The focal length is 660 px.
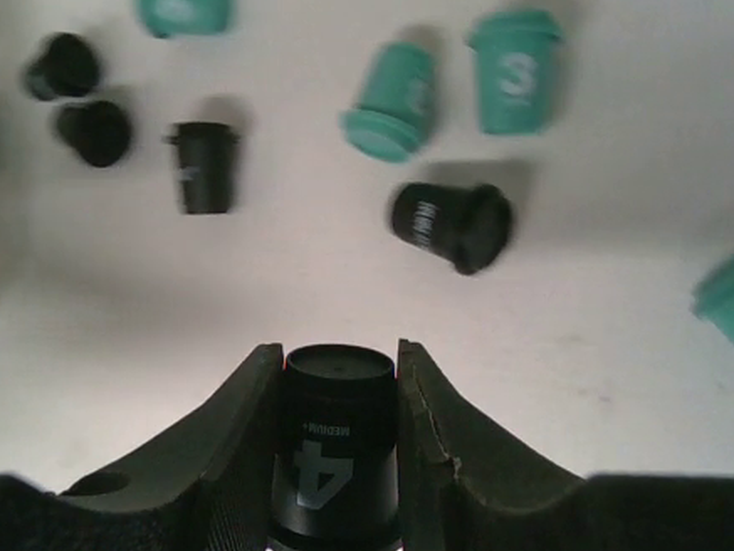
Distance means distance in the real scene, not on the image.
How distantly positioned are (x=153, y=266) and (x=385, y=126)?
0.525ft

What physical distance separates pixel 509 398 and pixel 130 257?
219 mm

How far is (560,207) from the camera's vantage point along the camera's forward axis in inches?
10.45

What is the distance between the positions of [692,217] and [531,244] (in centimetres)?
5.9

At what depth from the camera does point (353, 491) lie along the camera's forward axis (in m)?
0.127

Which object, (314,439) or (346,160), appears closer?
(314,439)

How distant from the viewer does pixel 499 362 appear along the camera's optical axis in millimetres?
271

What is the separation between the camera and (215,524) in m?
0.070

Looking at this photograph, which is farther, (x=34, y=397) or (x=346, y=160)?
(x=34, y=397)

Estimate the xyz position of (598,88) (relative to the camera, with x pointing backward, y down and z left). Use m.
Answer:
(-0.262, -0.073, -0.091)

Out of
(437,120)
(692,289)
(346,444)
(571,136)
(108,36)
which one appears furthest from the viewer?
(108,36)

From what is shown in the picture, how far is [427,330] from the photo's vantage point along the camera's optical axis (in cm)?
28.5

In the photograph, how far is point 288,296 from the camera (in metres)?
0.316

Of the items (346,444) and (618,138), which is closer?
(346,444)

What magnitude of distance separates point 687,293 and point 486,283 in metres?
0.075

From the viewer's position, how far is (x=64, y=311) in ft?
1.249

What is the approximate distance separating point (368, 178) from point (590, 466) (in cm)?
15.2

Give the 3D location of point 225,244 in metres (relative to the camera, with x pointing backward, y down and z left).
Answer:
(-0.334, -0.016, 0.072)

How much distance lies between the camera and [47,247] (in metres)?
0.391

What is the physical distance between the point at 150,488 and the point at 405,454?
0.047 m

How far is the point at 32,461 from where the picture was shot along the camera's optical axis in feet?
1.261

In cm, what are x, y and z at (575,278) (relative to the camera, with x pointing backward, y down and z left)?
(-26.1, 0.1, -8.1)

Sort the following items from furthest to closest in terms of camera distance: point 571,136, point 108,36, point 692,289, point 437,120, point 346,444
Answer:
point 108,36
point 437,120
point 571,136
point 692,289
point 346,444
